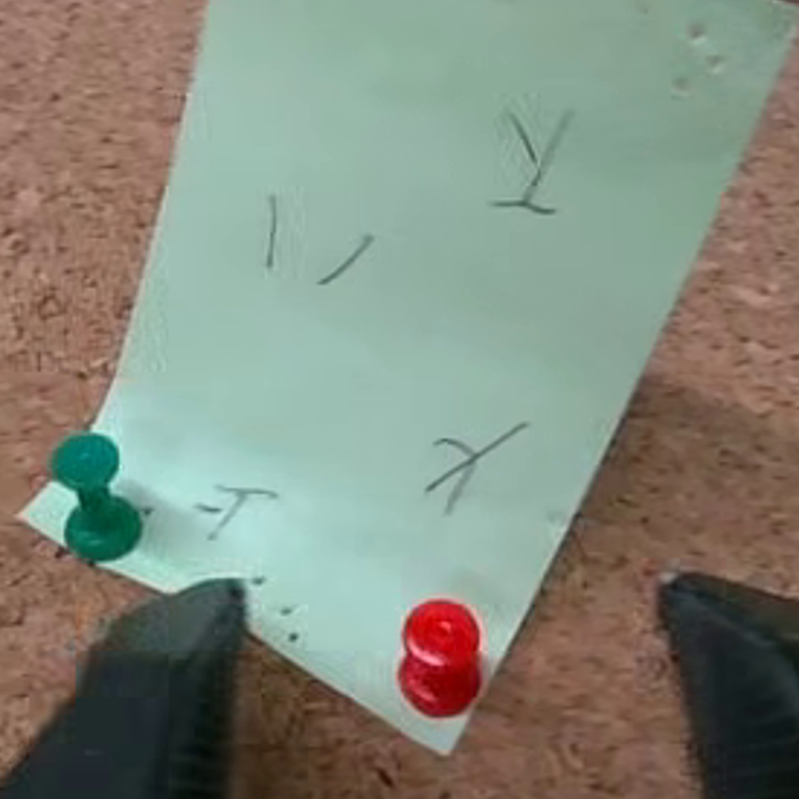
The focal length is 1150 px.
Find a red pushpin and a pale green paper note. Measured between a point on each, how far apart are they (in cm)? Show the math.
Red pushpin: pixel (437, 655), depth ≈ 10.2 cm
Pale green paper note: pixel (443, 306), depth ≈ 11.3 cm
Offset in the image plane ≈ 3.3 cm
Depth offset = 11.3 − 10.2 = 1.1 cm
Total distance = √(offset in the image plane² + depth offset²) = √(3.3² + 1.1²) = 3.5 cm
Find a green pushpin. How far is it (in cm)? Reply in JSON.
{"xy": [97, 498], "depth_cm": 11.2}
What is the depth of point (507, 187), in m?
0.105
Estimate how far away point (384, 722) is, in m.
0.109
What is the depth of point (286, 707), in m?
0.109
